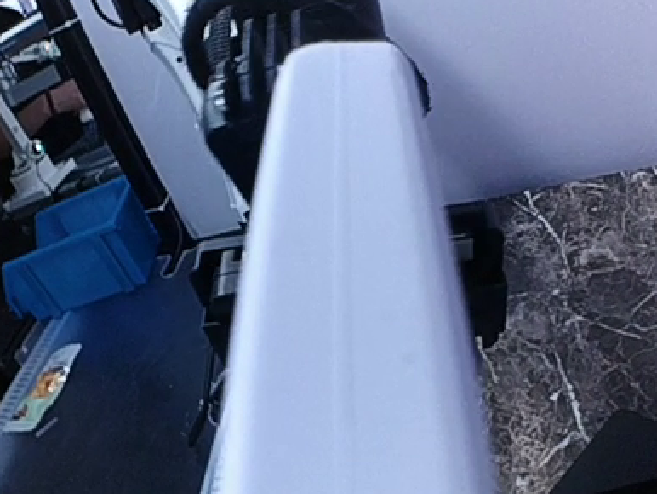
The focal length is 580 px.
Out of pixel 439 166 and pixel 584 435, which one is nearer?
pixel 584 435

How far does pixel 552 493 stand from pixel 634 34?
523 mm

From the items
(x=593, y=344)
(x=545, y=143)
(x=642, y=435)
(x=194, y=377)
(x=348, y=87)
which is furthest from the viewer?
(x=545, y=143)

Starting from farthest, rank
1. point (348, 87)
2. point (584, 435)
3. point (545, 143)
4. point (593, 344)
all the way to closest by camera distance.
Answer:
1. point (545, 143)
2. point (593, 344)
3. point (584, 435)
4. point (348, 87)

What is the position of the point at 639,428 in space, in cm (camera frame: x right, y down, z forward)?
(21.7, 12.6, 35.5)

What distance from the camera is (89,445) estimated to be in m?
0.560

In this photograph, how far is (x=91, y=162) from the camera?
50.38 inches

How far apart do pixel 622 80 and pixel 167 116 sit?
1.874 feet

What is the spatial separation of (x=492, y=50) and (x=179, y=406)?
51.7 cm

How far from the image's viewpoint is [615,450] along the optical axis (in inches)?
13.77

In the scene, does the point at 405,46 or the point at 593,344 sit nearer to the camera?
the point at 593,344

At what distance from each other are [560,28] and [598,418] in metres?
0.435

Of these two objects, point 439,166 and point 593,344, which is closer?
point 593,344

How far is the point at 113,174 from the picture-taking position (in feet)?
3.906

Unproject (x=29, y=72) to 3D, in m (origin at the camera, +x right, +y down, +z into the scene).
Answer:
(-0.477, -0.280, 0.823)

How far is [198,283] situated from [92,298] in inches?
26.83

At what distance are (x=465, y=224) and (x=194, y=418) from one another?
44.0 centimetres

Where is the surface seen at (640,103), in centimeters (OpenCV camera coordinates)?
(38.1, -18.1, 63.2)

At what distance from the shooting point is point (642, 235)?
1.752 feet

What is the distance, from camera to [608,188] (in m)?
0.618

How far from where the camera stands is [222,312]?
0.562 feet

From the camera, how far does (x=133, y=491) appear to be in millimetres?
490

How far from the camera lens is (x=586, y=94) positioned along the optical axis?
0.639 meters
